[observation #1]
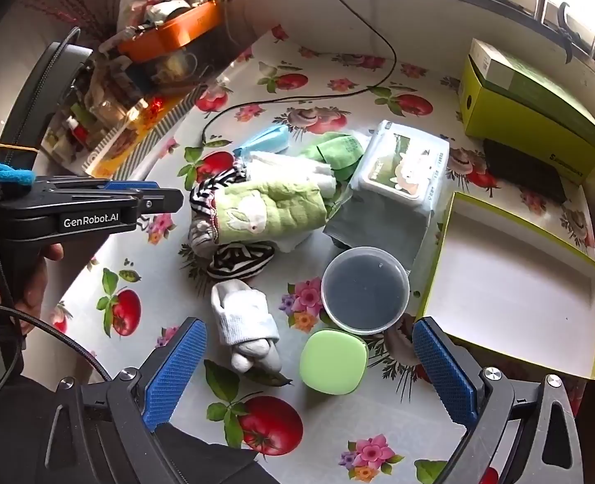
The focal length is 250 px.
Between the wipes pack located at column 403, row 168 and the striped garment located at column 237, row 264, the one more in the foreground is the wipes pack.
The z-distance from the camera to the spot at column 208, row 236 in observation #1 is 269 millimeters.
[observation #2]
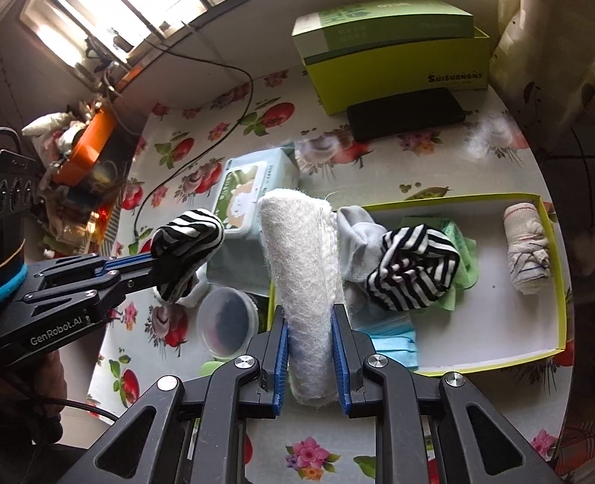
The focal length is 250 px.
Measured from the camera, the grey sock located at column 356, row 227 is 208 millimeters away.
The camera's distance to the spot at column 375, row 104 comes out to 317 millimeters.
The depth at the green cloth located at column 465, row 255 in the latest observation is 197 millimeters.
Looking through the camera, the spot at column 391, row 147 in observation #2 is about 290 millimeters away.
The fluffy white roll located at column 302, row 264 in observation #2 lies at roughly 107 millimeters from the camera.
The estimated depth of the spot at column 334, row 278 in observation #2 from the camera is 127 millimeters.
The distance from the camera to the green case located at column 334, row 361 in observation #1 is 169 millimeters.
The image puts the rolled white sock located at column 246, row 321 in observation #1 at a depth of 214 millimeters.
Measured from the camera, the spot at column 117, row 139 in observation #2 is 565 millimeters away.
